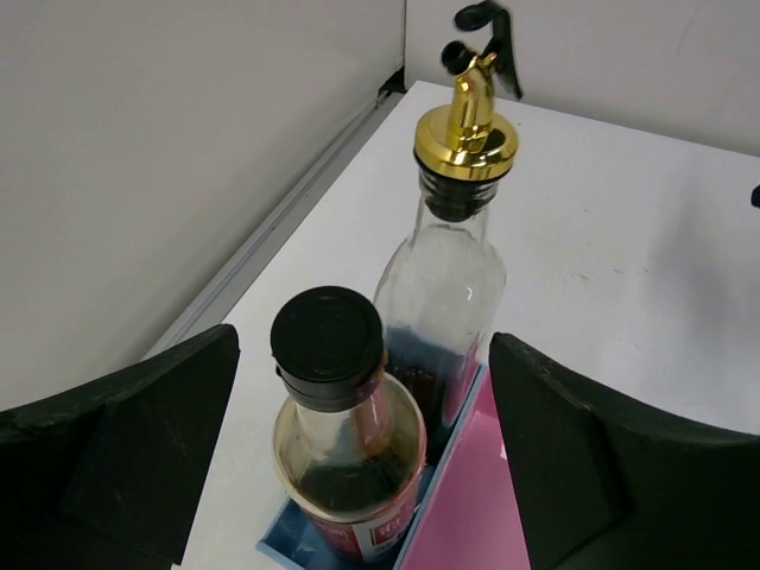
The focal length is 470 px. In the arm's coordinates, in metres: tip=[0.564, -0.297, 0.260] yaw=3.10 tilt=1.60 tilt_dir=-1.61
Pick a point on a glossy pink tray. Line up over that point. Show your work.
Glossy pink tray: at (468, 527)
Going straight down, the gripper lands at: (360, 341)
Error right in the picture ≈ 0.059 m
Error up in the picture ≈ 0.002 m
Picture right, in the arm's axes = (cos(yaw), sin(yaw)) = (cos(3.10), sin(3.10)) = (-0.999, 0.042)
Picture up, in the arm's axes = (-sin(yaw), cos(yaw)) = (-0.042, -0.999)
Move = error right · picture right + error up · picture up = 0.059 · (-0.999, 0.042) + 0.002 · (-0.042, -0.999) = (-0.059, 0.000) m
Goal = tip + move = (0.564, -0.297) + (-0.059, 0.000) = (0.505, -0.297) m
Length of the move = √((-0.059)² + 0.000²) = 0.059 m
Lined up before the move (within 0.02 m)? 0.059 ≥ 0.02, so no
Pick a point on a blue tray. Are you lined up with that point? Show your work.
Blue tray: at (291, 540)
Going straight down, the gripper lands at: (360, 341)
Error right in the picture ≈ -0.057 m
Error up in the picture ≈ -0.013 m
Picture right, in the arm's axes = (cos(yaw), sin(yaw)) = (cos(3.10), sin(3.10)) = (-0.999, 0.042)
Picture up, in the arm's axes = (-sin(yaw), cos(yaw)) = (-0.042, -0.999)
Move = error right · picture right + error up · picture up = -0.057 · (-0.999, 0.042) + (-0.013) · (-0.042, -0.999) = (0.057, 0.011) m
Goal = tip + move = (0.564, -0.297) + (0.057, 0.011) = (0.621, -0.286) m
Length of the move = √(0.057² + 0.011²) = 0.058 m
Lined up (within 0.02 m)? 0.058 ≥ 0.02, so no
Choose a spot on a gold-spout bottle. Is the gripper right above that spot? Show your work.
Gold-spout bottle: at (444, 278)
Going straight down, the gripper lands at: (360, 341)
Error right in the picture ≈ 0.031 m
Error up in the picture ≈ 0.044 m
Picture right, in the arm's axes = (cos(yaw), sin(yaw)) = (cos(3.10), sin(3.10)) = (-0.999, 0.042)
Picture up, in the arm's axes = (-sin(yaw), cos(yaw)) = (-0.042, -0.999)
Move = error right · picture right + error up · picture up = 0.031 · (-0.999, 0.042) + 0.044 · (-0.042, -0.999) = (-0.033, -0.043) m
Goal = tip + move = (0.564, -0.297) + (-0.033, -0.043) = (0.531, -0.340) m
Length of the move = √((-0.033)² + (-0.043)²) = 0.054 m
Lined up (within 0.02 m)? 0.054 ≥ 0.02, so no
